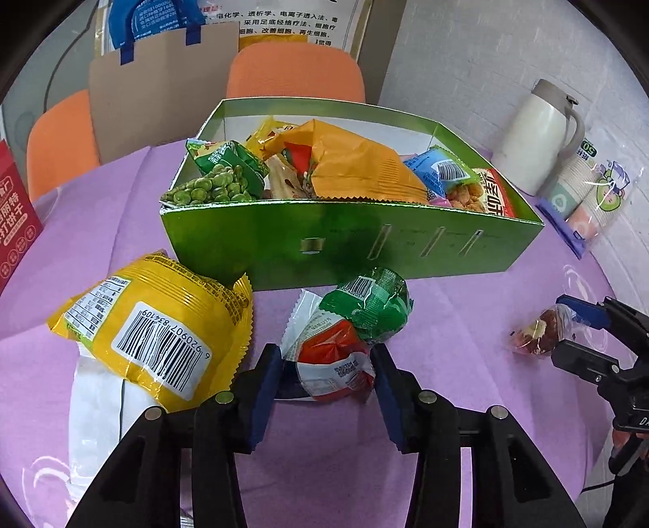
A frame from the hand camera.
In this picture, how far from the camera is the red packet seen at (333, 358)? A rough figure will do.
Answer: 103 mm
From this vantage point, how far off is pixel (394, 495)? A rough figure will do.
Answer: 93 mm
What's the spatial distance between pixel (202, 210) and pixel (133, 153)? A rough figure will do.
Answer: 306 mm
So how far away from us is pixel (478, 377) in this picture? A rough figure will do.
Answer: 139 mm
